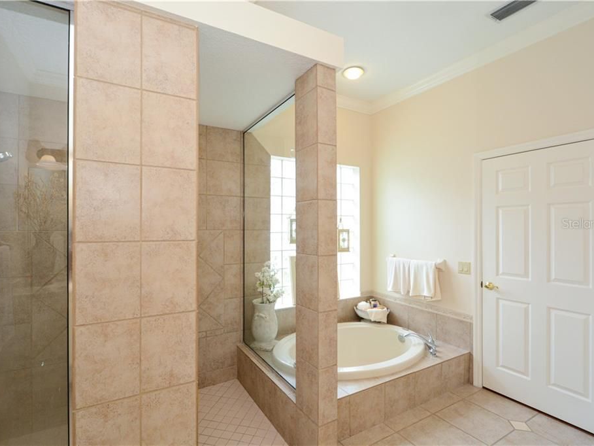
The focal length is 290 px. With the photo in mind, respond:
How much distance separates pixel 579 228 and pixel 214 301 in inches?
109

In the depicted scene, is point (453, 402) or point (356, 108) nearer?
point (453, 402)

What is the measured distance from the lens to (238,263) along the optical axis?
8.88 feet

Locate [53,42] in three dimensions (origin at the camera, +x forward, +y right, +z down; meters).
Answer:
(1.10, -0.94, -0.70)

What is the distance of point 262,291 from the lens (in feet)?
8.17

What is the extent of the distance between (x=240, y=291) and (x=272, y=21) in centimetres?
211

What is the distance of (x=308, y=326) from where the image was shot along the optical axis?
5.27 feet

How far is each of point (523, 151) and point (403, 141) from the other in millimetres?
1088

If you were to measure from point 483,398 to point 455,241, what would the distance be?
4.14 ft

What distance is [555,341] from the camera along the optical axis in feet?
7.07

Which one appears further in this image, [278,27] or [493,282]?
[493,282]

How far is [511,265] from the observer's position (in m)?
2.39

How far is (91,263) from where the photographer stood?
1.05 meters

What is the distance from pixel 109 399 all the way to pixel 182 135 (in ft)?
3.50

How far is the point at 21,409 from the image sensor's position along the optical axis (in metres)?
1.09

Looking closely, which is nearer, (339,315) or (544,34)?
(544,34)

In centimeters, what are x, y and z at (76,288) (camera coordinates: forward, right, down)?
(103, -80, 24)

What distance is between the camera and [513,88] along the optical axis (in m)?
2.34

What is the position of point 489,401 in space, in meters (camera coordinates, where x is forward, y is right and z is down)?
(2.35, 1.49, 1.38)

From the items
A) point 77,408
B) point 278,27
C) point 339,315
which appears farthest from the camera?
point 339,315

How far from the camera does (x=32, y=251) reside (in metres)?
1.08

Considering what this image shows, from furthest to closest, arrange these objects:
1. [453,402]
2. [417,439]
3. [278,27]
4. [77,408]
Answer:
[453,402], [417,439], [278,27], [77,408]

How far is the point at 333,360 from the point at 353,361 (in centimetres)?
154
